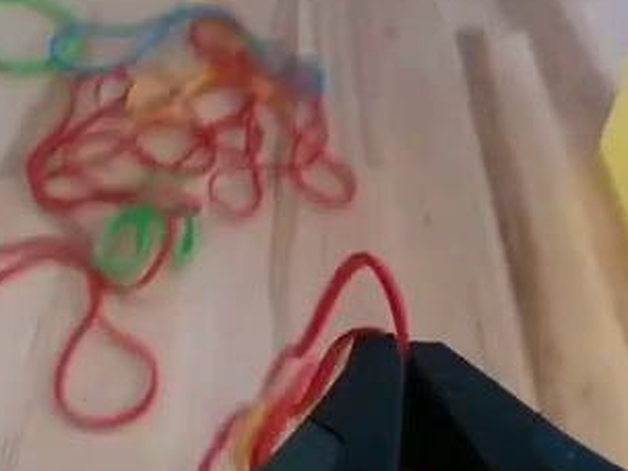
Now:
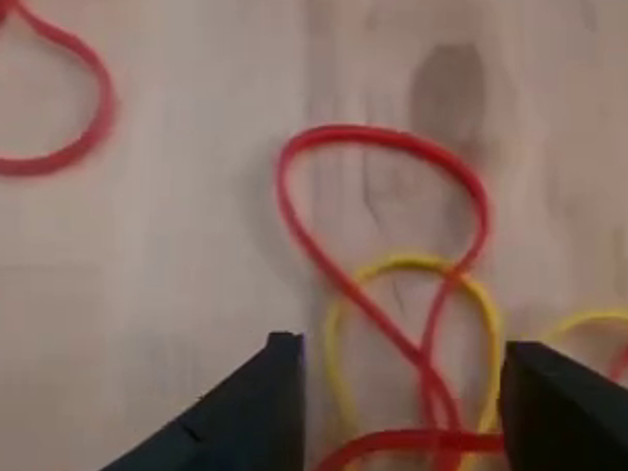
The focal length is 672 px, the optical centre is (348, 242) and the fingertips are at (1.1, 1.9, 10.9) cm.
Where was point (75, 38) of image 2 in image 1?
[134, 338]
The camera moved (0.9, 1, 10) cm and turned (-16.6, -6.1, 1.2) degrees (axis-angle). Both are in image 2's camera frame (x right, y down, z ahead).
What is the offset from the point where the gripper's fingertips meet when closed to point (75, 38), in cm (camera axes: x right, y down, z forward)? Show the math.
Same point in image 1: (134, 338)
Lens distortion: small
Corrected for the turn = (134, 338) rotated by (16.6, 6.1, -1.2) degrees = (211, 145)
Shift in x = 211 − 75 = 136 px
Pixels from centre = 211 − 348 = -137 px
Depth = (focal length × move right − pixels from centre × move ahead) / shift = (672 × 0.9 − (-137) × 10) / 136 = (604.8 − (-1370)) / 136 = 1974.8 / 136 = 14.5 cm
Right of the camera = (x − centre x) × depth / focal length = (75 − 348) × 14.5 / 672 = -5.9 cm
Down from the camera = (y − centre y) × depth / focal length = (38 − 242) × 14.5 / 672 = -4.4 cm
Offset = (right, down, depth) − fingertips = (-5.9, -4.4, 14.5) − (1.1, 1.9, 10.9) = (-7.0, -6.3, 3.6) cm
Between the fingers? no
